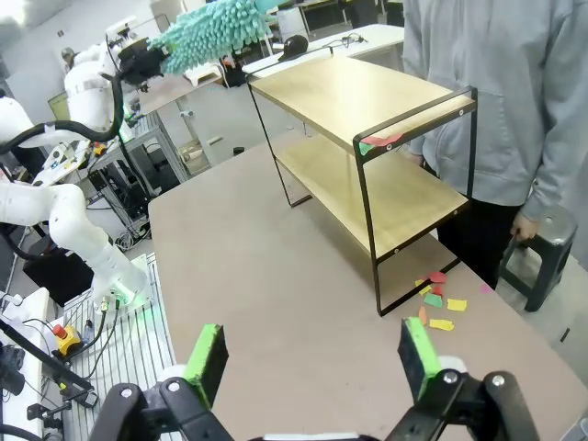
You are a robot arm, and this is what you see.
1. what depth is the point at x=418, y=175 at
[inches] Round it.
23
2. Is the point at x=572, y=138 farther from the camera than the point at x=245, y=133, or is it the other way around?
point at x=245, y=133
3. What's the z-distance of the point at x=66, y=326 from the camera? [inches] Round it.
35
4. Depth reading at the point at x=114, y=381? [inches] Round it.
30
